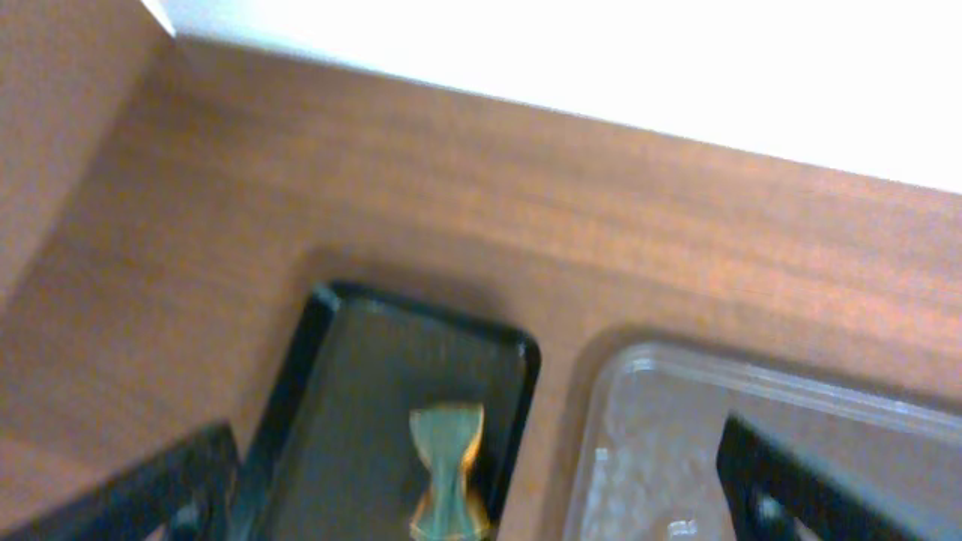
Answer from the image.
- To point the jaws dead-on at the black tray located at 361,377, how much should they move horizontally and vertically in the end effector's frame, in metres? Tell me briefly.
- The gripper should go 0.100 metres left and 0.182 metres down.
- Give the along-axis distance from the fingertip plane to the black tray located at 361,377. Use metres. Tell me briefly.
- Around 0.249 metres to go.
